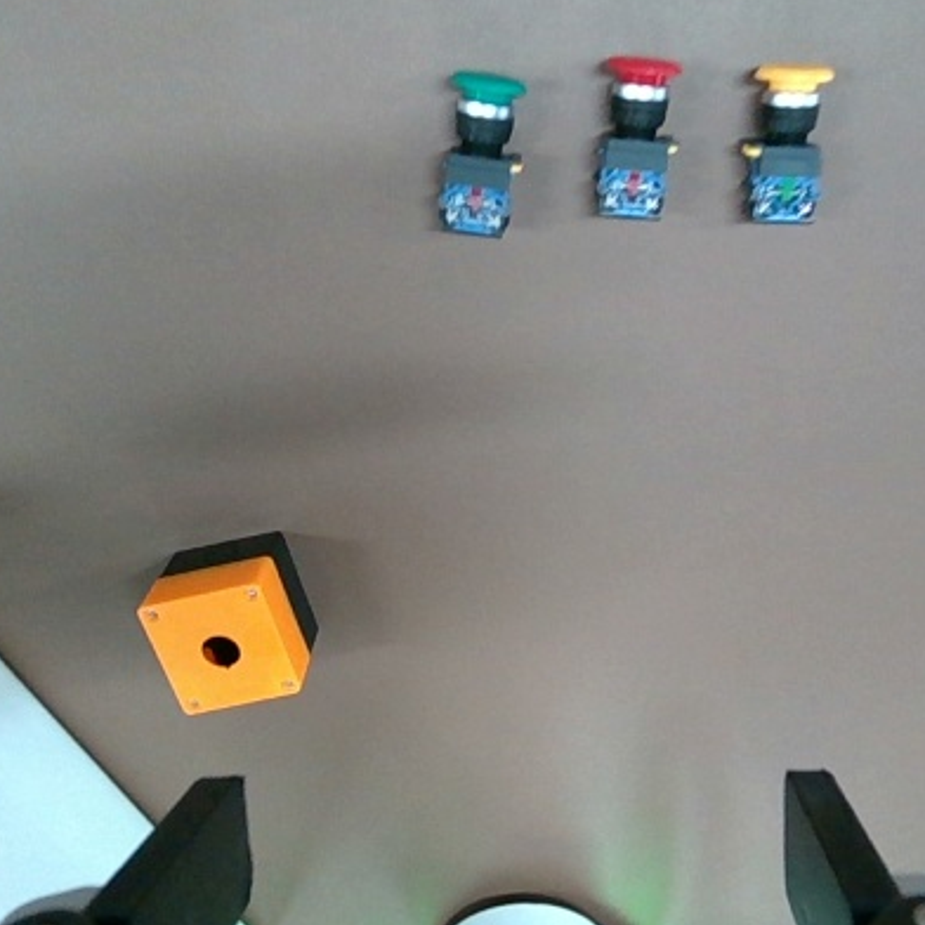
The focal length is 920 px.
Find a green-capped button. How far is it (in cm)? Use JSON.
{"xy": [487, 149], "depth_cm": 46.3}
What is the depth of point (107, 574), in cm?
56.6
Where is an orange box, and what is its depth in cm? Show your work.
Pixel: (230, 628)
Opposite edges: (208, 545), (248, 705)
Size in the image = sqrt((248 - 208)^2 + (705 - 545)^2) = 165 px
Physical size ≈ 10.0 cm
Depth = focal length * physical size / size in the image = 920 * 10.0 / 165 = 55.8 cm
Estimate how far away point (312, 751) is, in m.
0.633
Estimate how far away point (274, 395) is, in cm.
52.8
